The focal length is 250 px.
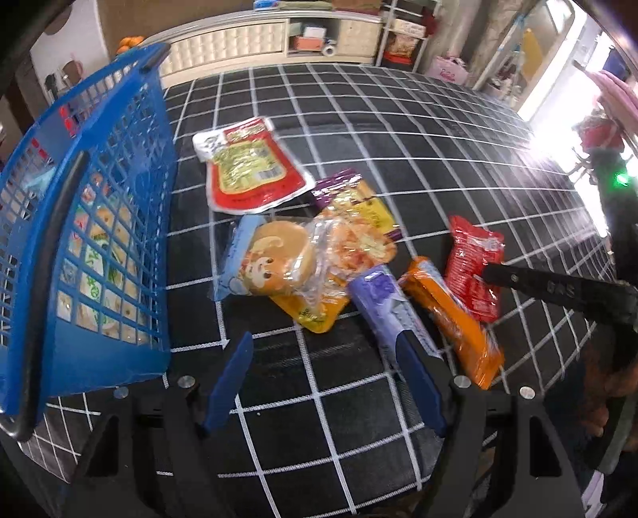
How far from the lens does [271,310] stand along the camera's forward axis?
162mm

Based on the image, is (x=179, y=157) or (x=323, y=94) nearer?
(x=179, y=157)

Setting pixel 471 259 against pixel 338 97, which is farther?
pixel 338 97

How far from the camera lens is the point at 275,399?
0.139 metres

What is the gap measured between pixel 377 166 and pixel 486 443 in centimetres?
27.9

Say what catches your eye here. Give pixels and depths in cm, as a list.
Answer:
- black checked tablecloth [399,132]: 26.0 cm
- red pouch [471,259]: 18.8 cm
- bun packet [267,259]: 14.3 cm
- purple bar [379,303]: 14.7 cm
- orange crisp bag [457,321]: 14.9 cm
- red-and-yellow pouch [247,171]: 19.7 cm

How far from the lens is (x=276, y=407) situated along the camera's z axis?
137 millimetres

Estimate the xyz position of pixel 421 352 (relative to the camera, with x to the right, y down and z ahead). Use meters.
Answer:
(0.041, 0.035, 0.092)

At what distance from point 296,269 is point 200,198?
0.123m

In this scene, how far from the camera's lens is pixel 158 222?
0.515 ft

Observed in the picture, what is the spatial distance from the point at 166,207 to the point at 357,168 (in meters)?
0.181

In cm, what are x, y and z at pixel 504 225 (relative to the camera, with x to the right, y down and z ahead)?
(20.8, -4.9, 22.2)

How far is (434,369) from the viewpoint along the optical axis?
8.0 centimetres

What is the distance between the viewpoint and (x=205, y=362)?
14.2cm

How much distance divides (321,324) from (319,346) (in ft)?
0.052

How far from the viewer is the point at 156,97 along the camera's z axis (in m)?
0.124

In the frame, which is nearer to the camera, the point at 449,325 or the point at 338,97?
the point at 449,325

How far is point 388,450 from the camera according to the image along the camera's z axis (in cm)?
12.9
